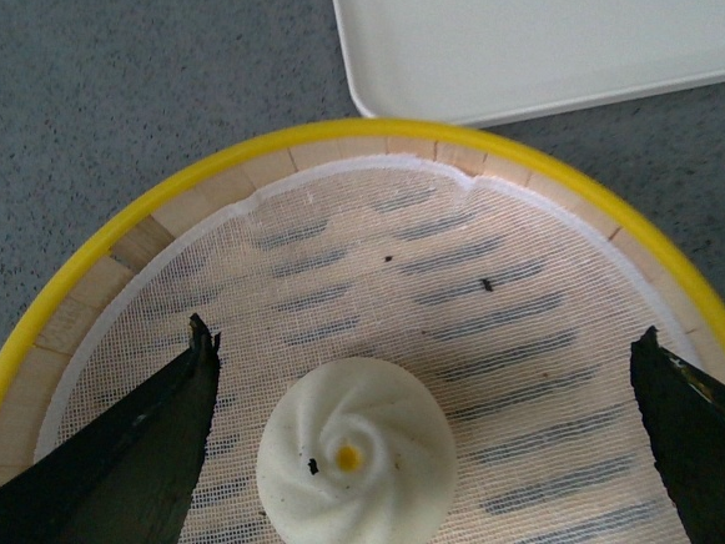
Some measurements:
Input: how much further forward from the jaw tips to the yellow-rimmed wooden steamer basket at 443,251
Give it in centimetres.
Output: approximately 8.3 cm
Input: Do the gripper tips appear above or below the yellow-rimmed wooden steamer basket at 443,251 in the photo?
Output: below
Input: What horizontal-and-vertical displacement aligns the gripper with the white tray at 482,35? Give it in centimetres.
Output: right: 4.8 cm, up: 3.8 cm
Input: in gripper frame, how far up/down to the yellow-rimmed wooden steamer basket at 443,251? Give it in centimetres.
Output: down: 2.3 cm
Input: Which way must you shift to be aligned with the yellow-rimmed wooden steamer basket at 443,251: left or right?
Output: right
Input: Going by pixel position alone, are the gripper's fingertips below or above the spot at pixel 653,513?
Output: above
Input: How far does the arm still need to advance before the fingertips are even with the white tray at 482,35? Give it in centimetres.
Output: approximately 20.3 cm
